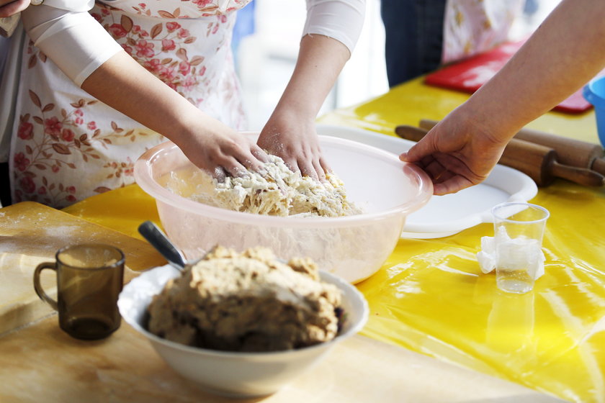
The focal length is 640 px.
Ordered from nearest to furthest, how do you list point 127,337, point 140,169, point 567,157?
point 127,337
point 140,169
point 567,157

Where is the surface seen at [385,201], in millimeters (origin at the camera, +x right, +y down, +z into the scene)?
(155, 1, 1189)

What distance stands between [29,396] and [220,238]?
0.33m

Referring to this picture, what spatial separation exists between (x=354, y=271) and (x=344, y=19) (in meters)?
0.59

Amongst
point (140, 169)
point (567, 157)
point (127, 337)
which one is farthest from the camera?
point (567, 157)

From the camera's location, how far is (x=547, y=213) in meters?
1.03

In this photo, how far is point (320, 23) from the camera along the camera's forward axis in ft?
4.29

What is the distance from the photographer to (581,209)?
53.2 inches

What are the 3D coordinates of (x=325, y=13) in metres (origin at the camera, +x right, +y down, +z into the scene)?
(0.05, -0.39, 1.31)

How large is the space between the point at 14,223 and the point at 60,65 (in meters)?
0.28

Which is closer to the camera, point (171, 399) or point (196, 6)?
point (171, 399)

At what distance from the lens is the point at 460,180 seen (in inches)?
46.8

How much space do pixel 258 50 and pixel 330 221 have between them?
341 cm

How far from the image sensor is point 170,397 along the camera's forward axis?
0.70 m

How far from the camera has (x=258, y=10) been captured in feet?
14.0

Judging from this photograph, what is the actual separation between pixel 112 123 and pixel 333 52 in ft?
1.59

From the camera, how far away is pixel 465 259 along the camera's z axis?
43.7 inches

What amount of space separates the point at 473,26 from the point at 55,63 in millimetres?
1601

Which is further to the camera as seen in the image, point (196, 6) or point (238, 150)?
point (196, 6)

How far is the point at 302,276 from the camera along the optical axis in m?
0.70

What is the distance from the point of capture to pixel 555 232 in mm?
1244

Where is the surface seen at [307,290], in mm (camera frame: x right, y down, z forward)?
(5, 92, 663)

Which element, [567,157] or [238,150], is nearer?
[238,150]
